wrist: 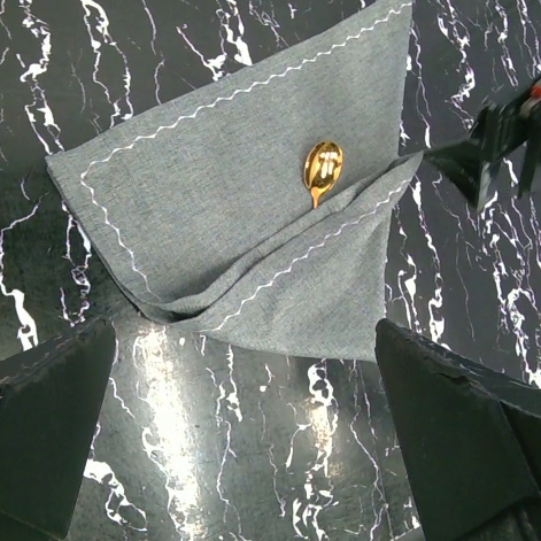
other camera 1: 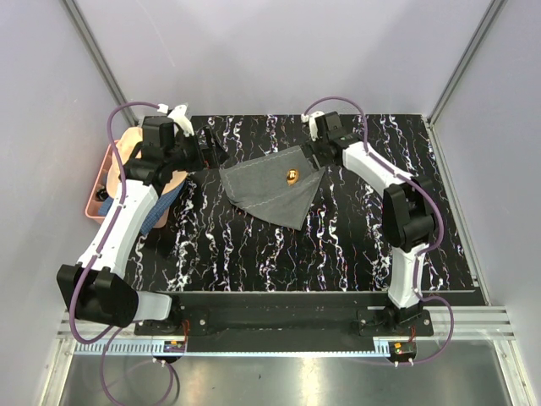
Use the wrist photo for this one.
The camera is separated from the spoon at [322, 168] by 0.444 m.
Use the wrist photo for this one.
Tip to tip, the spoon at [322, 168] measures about 0.059 m.
